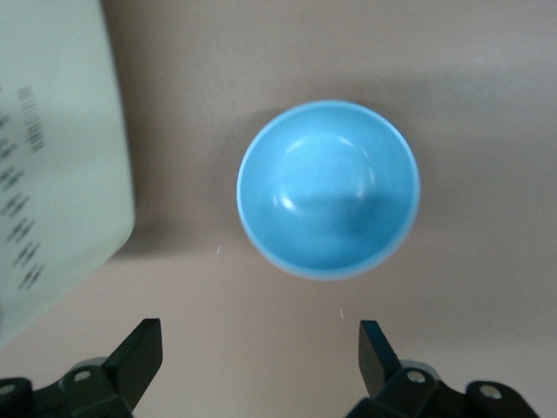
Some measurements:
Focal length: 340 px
### What is the projected distance from the fingertips to the blue bowl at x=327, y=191 along the approach direction?
a) 8 centimeters
b) 14 centimeters
c) 5 centimeters
d) 3 centimeters
b

### Before approaching the blue bowl, how far must I move horizontally and vertically to be lined up?
a) 5 centimeters left; 7 centimeters down
b) 5 centimeters right; 7 centimeters down
c) 5 centimeters left; 7 centimeters up
d) 5 centimeters right; 7 centimeters up
d

